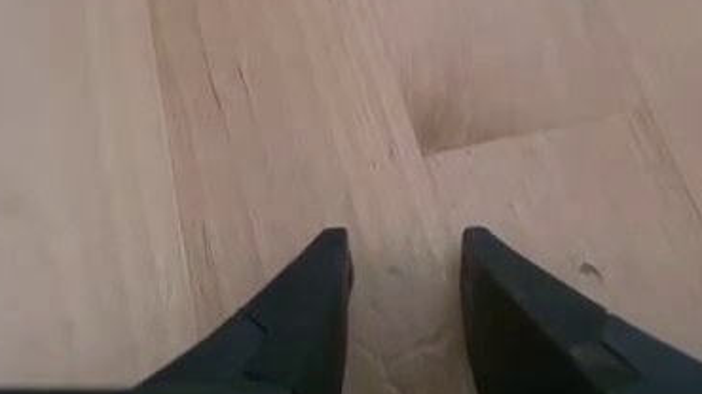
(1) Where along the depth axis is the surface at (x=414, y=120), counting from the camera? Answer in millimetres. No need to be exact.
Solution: 126 millimeters.
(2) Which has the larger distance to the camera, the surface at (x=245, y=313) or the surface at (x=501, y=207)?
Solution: The surface at (x=501, y=207).
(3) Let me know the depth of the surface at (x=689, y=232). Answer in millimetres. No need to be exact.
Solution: 117 millimeters.
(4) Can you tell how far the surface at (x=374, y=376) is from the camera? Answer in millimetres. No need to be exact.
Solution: 108 millimeters.
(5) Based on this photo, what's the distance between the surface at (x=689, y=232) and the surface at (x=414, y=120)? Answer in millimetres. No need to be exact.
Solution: 57 millimeters.
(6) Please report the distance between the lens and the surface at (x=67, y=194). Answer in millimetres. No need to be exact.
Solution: 122 millimeters.
